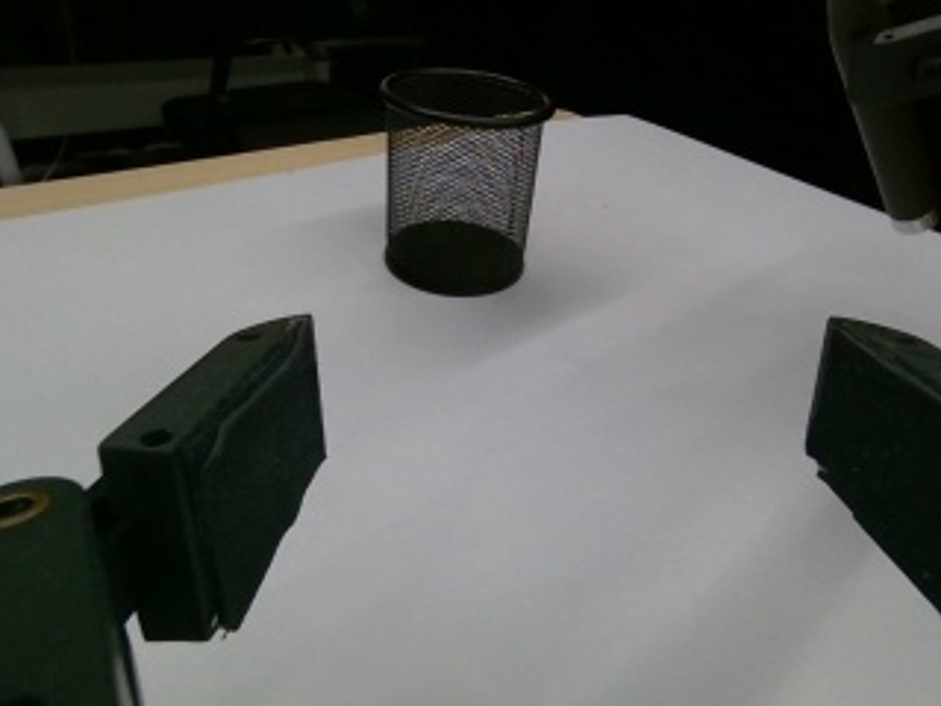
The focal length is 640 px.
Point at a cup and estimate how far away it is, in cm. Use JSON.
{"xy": [454, 222], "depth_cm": 33.0}
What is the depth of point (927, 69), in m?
0.204
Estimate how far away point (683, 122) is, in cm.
140.3
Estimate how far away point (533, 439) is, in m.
0.272
